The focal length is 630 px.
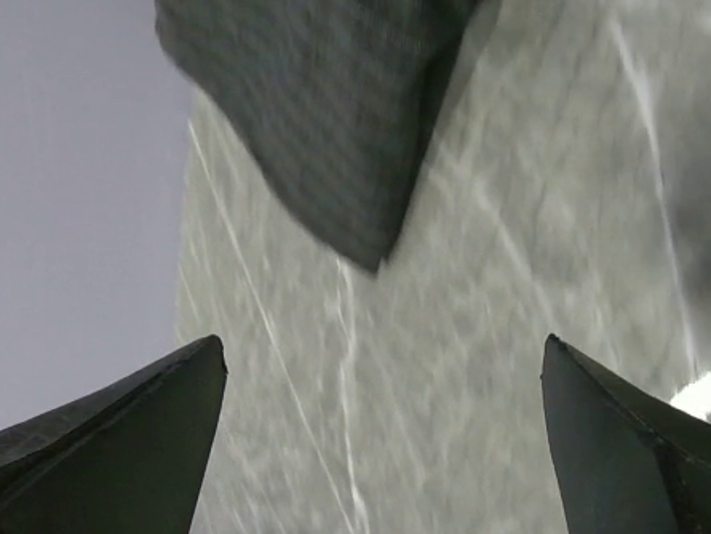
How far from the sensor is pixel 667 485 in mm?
74

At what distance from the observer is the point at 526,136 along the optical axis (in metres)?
0.179

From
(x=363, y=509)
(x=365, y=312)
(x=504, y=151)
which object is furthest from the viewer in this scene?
(x=363, y=509)

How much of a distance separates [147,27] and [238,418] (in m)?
0.288

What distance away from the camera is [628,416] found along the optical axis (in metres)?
0.092

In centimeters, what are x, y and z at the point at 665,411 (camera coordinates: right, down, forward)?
(4.9, 2.3, 9.5)

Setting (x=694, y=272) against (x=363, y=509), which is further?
(x=363, y=509)

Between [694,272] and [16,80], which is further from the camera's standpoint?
[16,80]

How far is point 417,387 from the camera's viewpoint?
26.1cm

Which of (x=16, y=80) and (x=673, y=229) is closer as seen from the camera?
(x=673, y=229)

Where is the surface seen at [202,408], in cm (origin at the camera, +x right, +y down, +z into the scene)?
(-3.3, 3.0, 13.6)

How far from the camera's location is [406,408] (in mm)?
273

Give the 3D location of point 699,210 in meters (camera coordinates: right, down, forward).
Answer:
(0.079, -0.013, 0.138)

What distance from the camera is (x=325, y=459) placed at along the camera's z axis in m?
0.367

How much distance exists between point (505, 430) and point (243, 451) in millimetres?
342

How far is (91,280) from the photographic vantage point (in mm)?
523

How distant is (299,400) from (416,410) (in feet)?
0.425

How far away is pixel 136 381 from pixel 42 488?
0.038m

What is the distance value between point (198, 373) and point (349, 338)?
17.4 cm

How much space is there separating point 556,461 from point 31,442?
9.8 cm

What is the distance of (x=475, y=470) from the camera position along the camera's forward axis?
0.779 ft

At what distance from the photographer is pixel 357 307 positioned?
0.291 meters

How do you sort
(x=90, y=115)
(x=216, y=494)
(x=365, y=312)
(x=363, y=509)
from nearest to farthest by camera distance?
(x=365, y=312) → (x=363, y=509) → (x=90, y=115) → (x=216, y=494)
